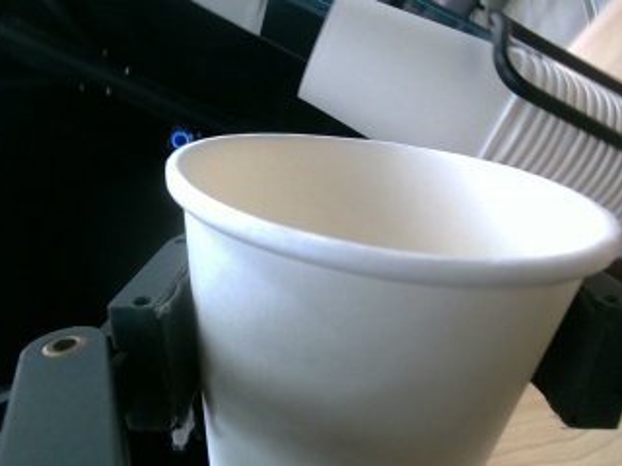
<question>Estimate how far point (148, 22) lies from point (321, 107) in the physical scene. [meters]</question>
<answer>1.357 m</answer>
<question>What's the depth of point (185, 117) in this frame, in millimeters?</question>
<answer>1400 mm</answer>
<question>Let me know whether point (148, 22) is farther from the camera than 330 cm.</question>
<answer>No</answer>
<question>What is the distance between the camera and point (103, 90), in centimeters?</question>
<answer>140.2 cm</answer>
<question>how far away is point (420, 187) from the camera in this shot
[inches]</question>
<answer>4.4 in</answer>
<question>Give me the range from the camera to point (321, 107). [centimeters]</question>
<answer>21.2 cm</answer>
